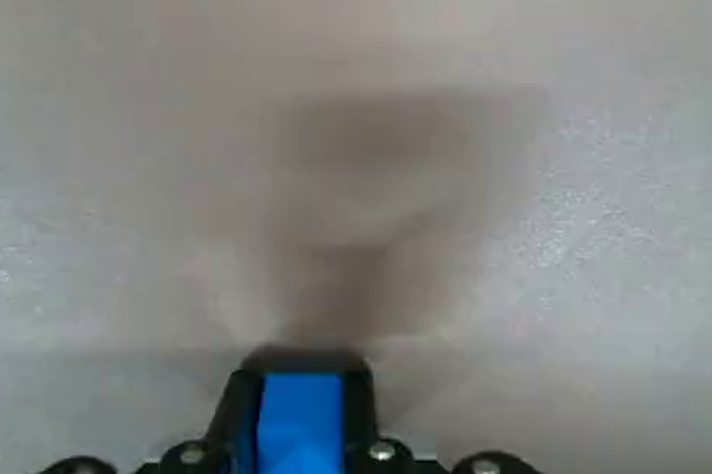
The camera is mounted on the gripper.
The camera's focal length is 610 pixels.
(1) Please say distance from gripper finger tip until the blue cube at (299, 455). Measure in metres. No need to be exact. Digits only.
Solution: 0.03
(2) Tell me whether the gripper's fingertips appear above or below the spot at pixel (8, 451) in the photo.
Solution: above
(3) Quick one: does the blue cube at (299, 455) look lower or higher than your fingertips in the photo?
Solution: lower
